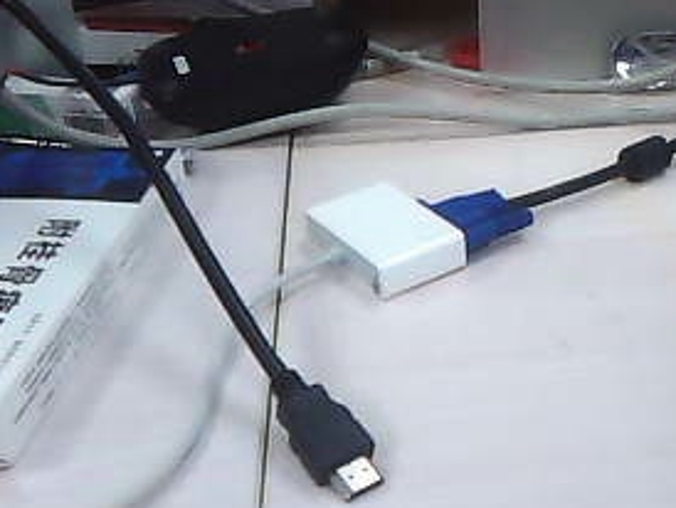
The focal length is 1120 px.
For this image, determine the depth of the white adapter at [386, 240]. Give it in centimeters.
Roughly 42.4 centimeters from the viewpoint.

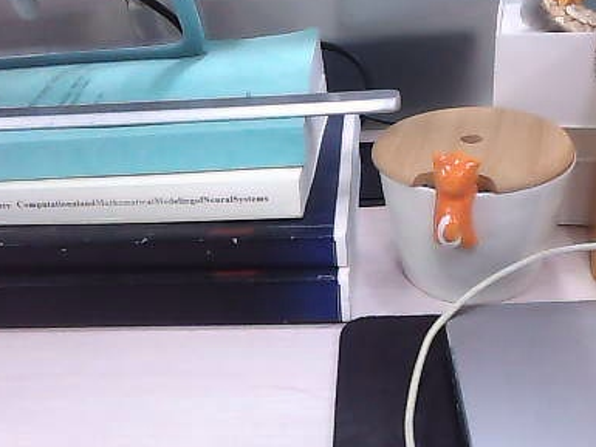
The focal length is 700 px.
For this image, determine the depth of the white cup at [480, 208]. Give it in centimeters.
Roughly 33.6 centimeters from the viewpoint.

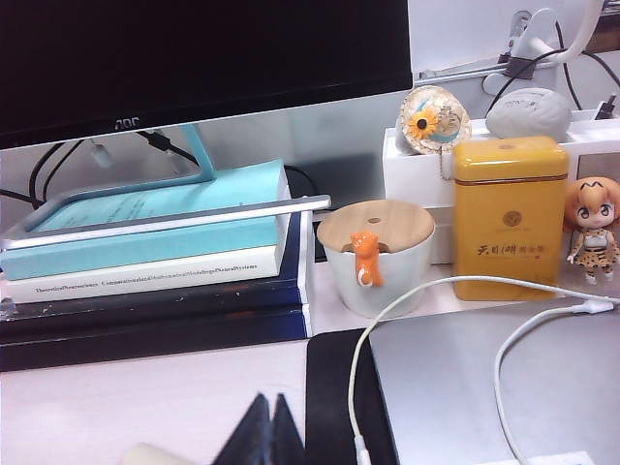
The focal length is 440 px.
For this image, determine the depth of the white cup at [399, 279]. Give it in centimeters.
Roughly 37.1 centimeters from the viewpoint.

